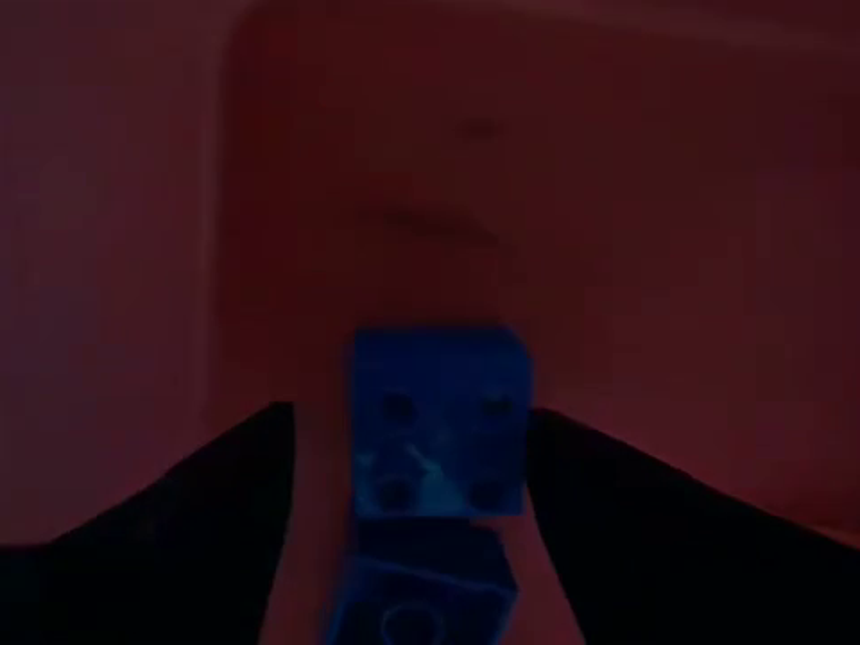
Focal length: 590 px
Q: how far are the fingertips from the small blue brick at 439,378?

About 0.011 meters from the small blue brick at 439,378.

